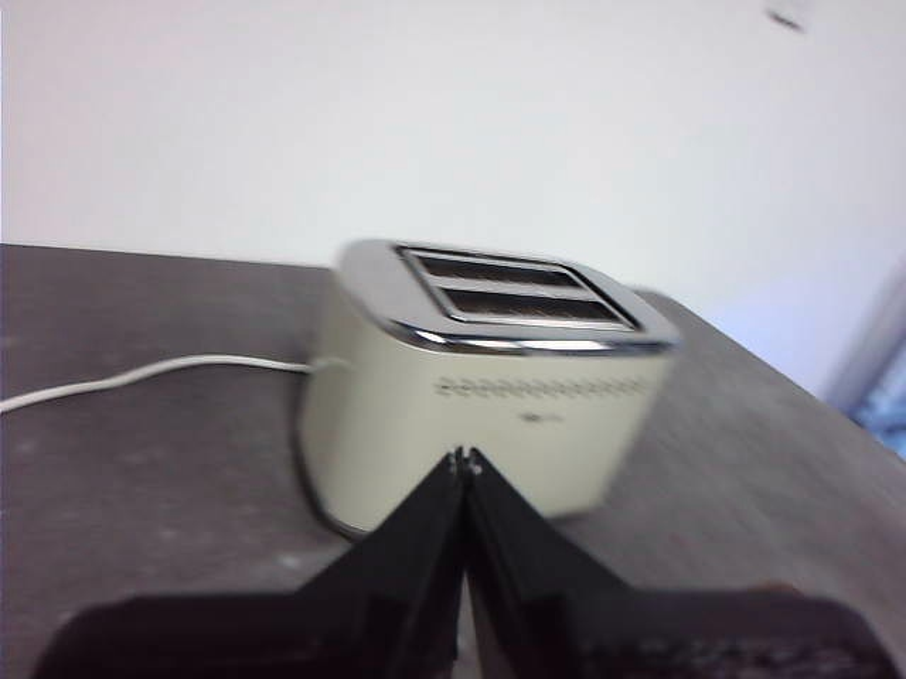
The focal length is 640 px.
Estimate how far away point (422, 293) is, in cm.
40.8
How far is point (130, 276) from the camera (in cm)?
68.4
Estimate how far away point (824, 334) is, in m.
1.444
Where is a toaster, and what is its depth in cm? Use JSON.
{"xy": [527, 360], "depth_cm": 39.3}
